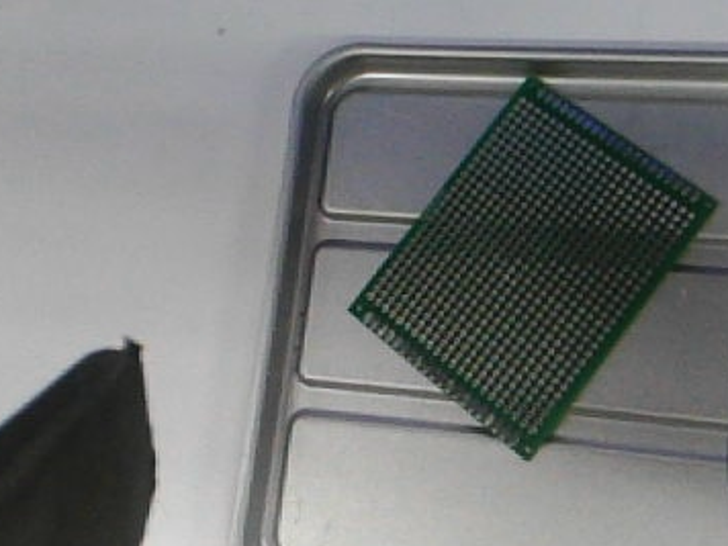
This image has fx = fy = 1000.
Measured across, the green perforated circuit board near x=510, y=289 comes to 2 inches.
